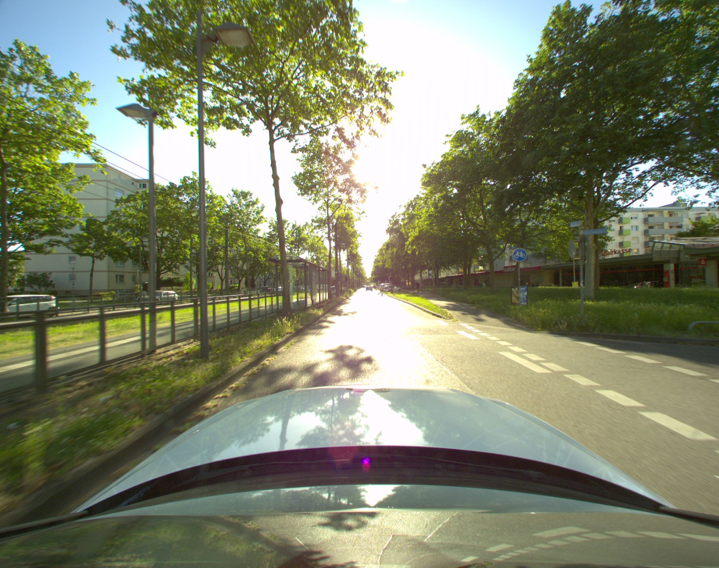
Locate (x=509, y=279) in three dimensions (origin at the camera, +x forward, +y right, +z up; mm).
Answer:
(57724, 31065, 700)

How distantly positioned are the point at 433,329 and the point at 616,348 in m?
4.50

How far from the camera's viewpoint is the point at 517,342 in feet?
22.3

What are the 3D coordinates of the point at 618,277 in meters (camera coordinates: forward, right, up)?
(33.53, 31.67, 0.65)

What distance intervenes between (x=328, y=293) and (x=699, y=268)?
3843cm

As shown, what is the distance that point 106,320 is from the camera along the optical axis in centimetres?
393

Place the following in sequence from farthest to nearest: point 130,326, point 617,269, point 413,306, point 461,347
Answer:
point 617,269, point 413,306, point 130,326, point 461,347

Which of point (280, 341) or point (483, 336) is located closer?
point (280, 341)

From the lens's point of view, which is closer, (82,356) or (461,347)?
(82,356)

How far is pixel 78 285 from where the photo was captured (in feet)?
135

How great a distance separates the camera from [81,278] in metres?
41.3

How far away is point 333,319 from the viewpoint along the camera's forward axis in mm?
11976

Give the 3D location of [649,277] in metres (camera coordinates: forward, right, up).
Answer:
(30.55, 32.32, 0.53)

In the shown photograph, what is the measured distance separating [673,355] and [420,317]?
8108 mm

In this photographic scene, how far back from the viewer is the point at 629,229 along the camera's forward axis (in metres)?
62.7

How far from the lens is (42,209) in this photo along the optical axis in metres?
21.1

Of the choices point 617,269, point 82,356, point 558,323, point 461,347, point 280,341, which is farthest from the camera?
point 617,269

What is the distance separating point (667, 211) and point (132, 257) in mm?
105906

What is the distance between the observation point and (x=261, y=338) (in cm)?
670

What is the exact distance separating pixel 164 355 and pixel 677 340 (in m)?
11.7

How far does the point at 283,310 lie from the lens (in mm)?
12226

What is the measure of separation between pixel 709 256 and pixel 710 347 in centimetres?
3080

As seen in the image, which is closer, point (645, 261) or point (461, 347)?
point (461, 347)
